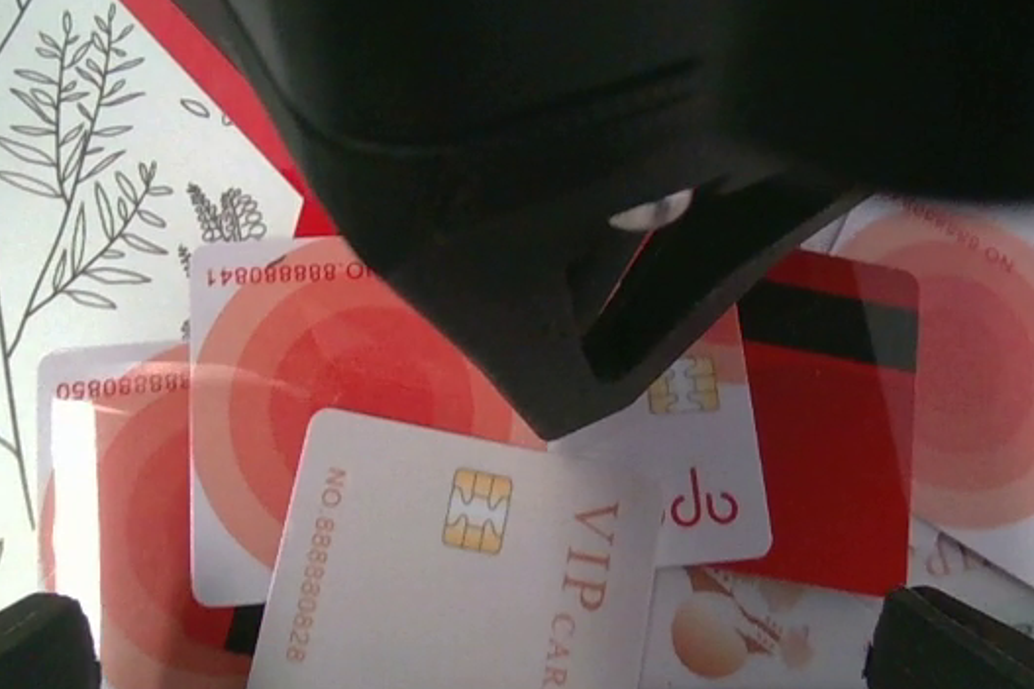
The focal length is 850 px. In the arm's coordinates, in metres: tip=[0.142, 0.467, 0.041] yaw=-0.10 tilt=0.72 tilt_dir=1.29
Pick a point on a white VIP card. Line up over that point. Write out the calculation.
White VIP card: at (454, 625)
Where the gripper would land: (464, 622)
Offset right in the image ~ -0.001 m
Offset up in the image ~ 0.000 m
Image right, in the arm's axes = (cos(yaw), sin(yaw)) = (cos(-0.10), sin(-0.10)) = (0.995, -0.100)
Image up, in the arm's axes = (-sin(yaw), cos(yaw)) = (0.100, 0.995)
Move = offset right * image right + offset up * image up = -0.001 * (0.995, -0.100) + 0.000 * (0.100, 0.995) = (-0.001, 0.000) m
New position = tip + move = (0.142, 0.467) + (-0.001, 0.000) = (0.141, 0.467) m
Distance to move = sqrt((-0.001)**2 + 0.000**2) = 0.001 m
Lined up before moving (within 0.02 m)? 0.001 < 0.02, so yes
